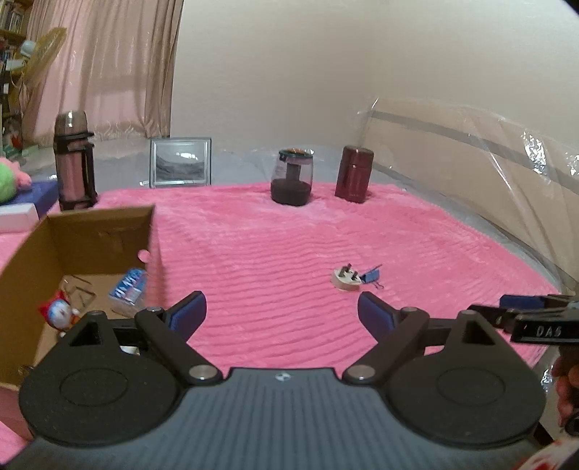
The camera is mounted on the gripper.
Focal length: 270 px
The distance from the camera to the dark red canister at pixel x=354, y=173 comes out to 34.2 inches.
Relative to the camera, the pink blanket at pixel x=274, y=231 sits at a depth of 24.3 inches.
The white plug at pixel x=347, y=279 appears at a camera distance of 18.2 inches.
Ranking the spot at x=482, y=168 and the blue binder clip at pixel x=372, y=276 by depth, the farther comes out as the spot at x=482, y=168.
